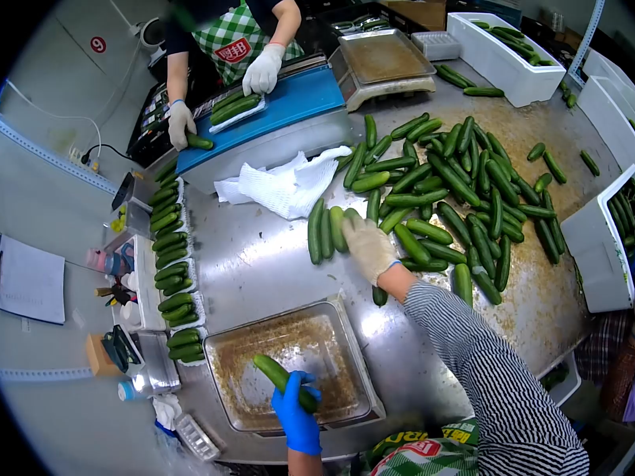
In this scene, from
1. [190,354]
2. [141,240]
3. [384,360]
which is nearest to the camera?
[384,360]

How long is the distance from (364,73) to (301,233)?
0.515 m

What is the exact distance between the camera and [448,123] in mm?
598

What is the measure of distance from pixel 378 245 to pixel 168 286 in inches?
23.73

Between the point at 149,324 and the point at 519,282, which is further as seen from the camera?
the point at 149,324

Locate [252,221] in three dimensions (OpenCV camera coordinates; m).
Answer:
(-0.186, -0.048, 0.676)

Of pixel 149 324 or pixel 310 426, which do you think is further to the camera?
pixel 149 324

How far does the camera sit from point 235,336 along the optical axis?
18.71 inches

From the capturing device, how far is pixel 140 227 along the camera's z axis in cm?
73.1

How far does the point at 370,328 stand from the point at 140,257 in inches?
29.55

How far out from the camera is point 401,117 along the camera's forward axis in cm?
65.8

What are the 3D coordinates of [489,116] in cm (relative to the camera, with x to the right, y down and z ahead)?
(55.3, -40.5, 57.2)

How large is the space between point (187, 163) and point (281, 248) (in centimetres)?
36.2

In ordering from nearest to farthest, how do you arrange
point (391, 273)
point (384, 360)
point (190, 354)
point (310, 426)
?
point (310, 426) < point (391, 273) < point (384, 360) < point (190, 354)

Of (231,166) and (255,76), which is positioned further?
(231,166)

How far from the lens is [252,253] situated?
64.4 cm

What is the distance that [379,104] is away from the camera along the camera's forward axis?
68.2 centimetres

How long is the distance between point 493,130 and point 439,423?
0.853 metres

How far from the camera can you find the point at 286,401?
306 mm

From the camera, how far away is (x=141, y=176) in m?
0.927

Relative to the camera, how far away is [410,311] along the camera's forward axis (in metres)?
0.380

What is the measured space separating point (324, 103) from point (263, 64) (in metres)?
0.204

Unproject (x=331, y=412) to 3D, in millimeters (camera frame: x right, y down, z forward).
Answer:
(19, 335, 379)
